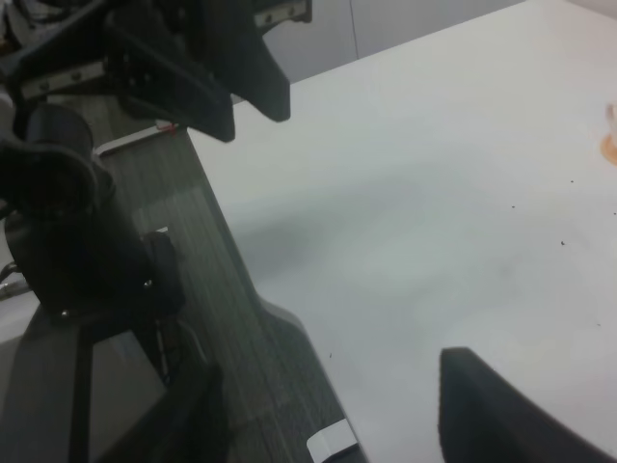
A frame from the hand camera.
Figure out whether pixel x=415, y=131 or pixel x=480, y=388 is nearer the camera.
pixel x=480, y=388

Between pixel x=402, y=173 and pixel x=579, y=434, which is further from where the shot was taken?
pixel x=402, y=173

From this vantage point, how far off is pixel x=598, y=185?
about 54.5 centimeters

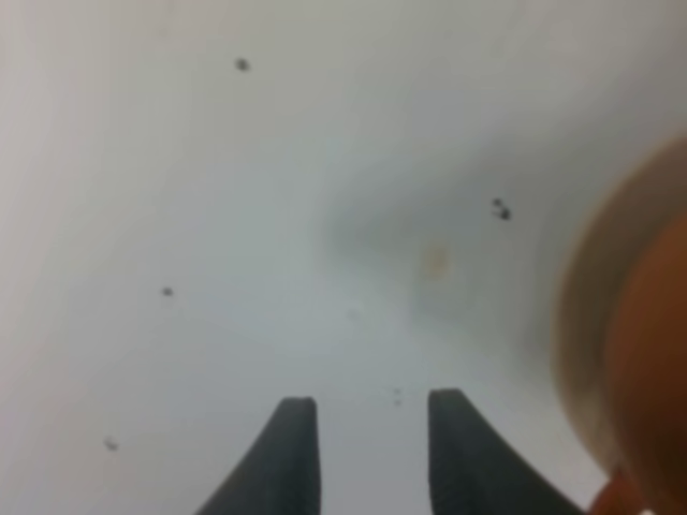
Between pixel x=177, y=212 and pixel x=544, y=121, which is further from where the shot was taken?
pixel x=177, y=212

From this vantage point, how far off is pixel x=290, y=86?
about 15.7 centimeters

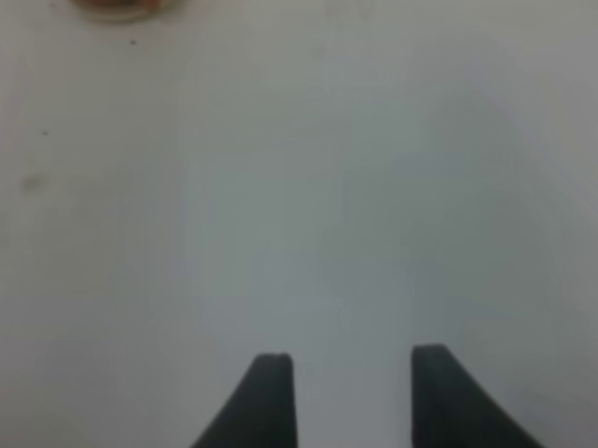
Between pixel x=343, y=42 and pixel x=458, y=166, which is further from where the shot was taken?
pixel x=343, y=42

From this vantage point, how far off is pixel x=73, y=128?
about 42.0 centimeters

